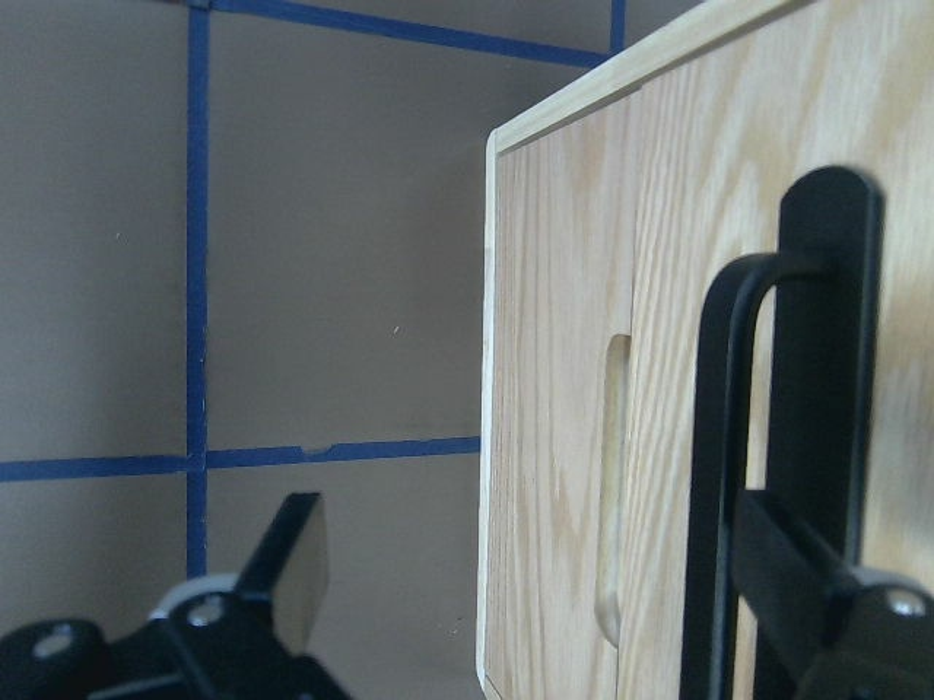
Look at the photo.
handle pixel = (715,480)
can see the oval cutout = Y
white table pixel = not in the image
